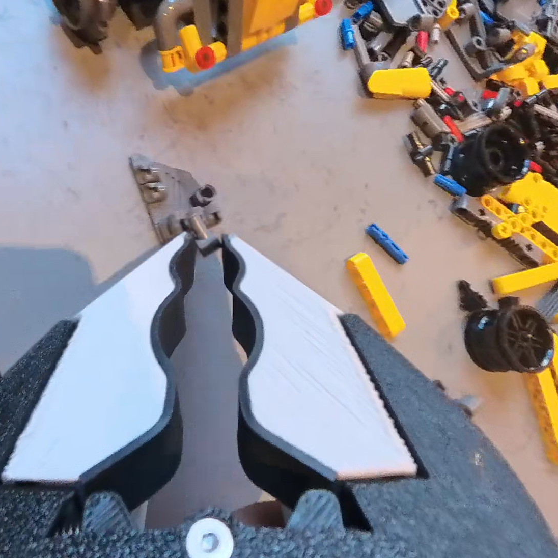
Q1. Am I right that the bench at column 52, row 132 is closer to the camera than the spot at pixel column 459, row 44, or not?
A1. Yes

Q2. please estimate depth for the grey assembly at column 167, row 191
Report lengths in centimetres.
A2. 16.2 centimetres

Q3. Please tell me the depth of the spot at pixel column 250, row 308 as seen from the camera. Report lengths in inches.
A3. 4.0 inches

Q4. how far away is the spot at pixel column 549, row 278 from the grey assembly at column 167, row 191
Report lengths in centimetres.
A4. 19.8 centimetres

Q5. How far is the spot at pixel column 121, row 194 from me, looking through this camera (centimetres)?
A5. 15.7 centimetres

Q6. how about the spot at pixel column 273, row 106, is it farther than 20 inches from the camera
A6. No

